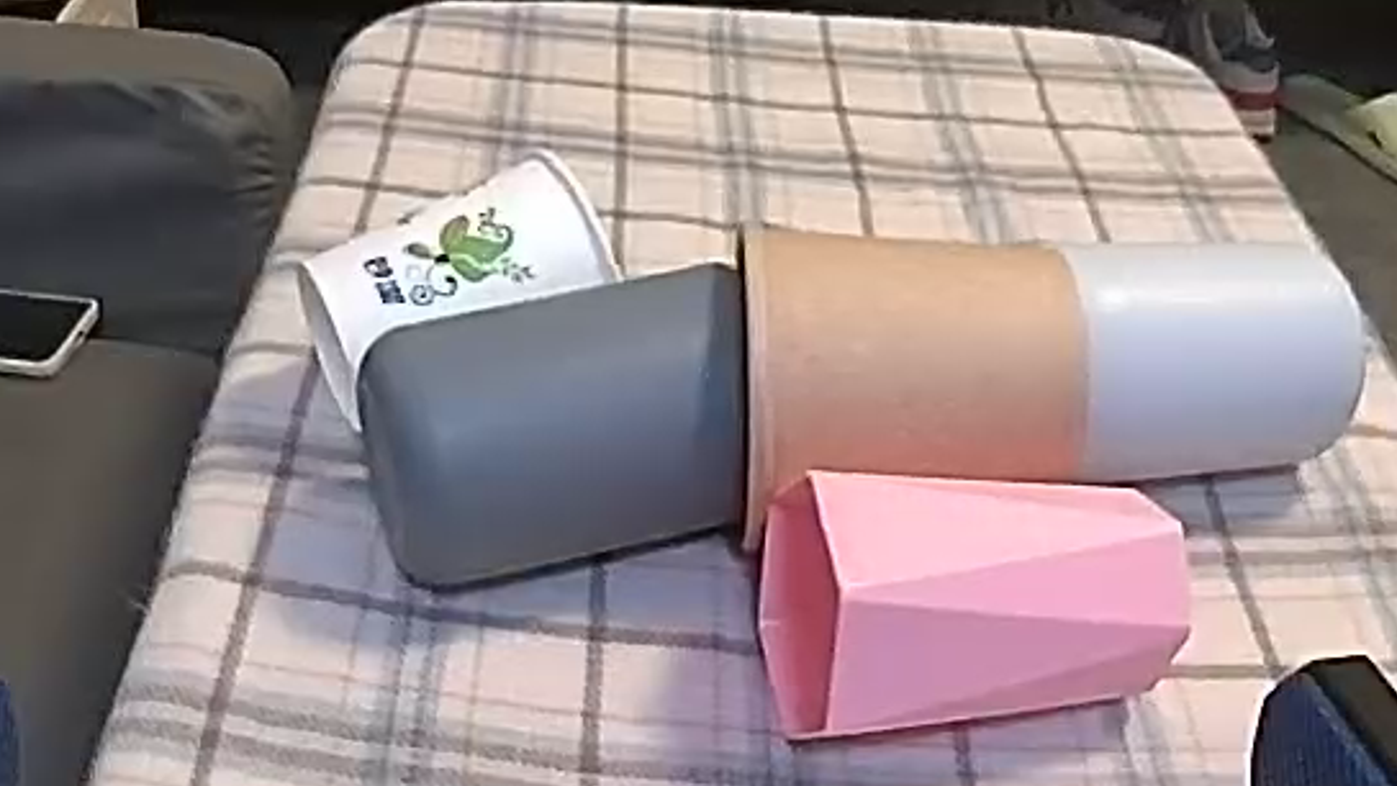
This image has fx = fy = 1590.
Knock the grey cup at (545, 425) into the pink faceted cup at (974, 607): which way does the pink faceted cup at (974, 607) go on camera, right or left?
right

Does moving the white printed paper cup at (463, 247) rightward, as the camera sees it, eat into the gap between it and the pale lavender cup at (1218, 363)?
yes

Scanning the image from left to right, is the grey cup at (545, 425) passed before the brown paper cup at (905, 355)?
yes

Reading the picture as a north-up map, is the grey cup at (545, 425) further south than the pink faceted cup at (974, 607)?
no

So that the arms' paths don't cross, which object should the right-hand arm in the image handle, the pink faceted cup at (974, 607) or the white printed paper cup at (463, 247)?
the pink faceted cup

